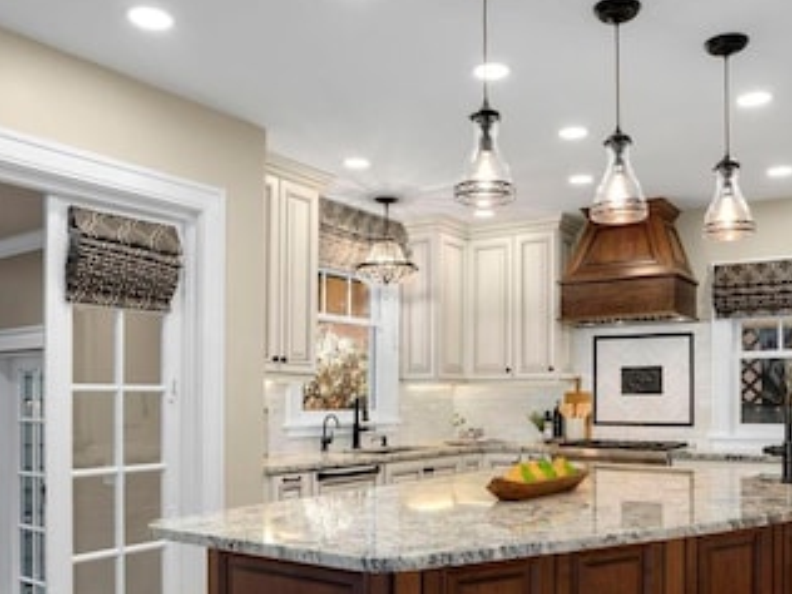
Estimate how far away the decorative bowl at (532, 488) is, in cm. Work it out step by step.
Endpoints: (486, 489), (583, 481)
Real size ≈ 32.5 cm
Size in pixels = sqrt((583 - 486)^2 + (489 - 481)^2) = 97 px
Focal length ≈ 860 px
Distance from the camera = focal length * real size / size in pixels = 860 * 32.5 / 97 = 288.1 cm
